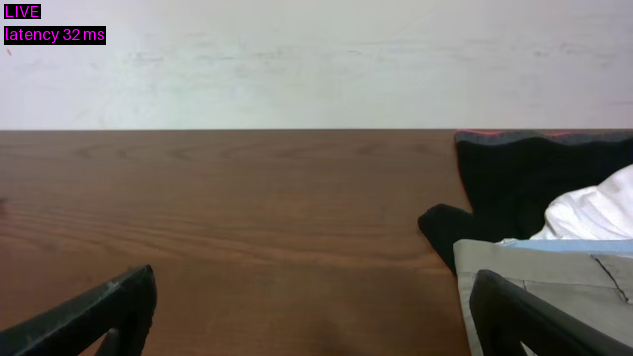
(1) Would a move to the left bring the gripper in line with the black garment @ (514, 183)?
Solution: no
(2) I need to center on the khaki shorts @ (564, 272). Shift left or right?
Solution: right
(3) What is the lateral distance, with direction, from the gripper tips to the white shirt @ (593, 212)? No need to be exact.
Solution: right 28cm
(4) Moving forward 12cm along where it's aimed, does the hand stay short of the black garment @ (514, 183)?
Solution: yes
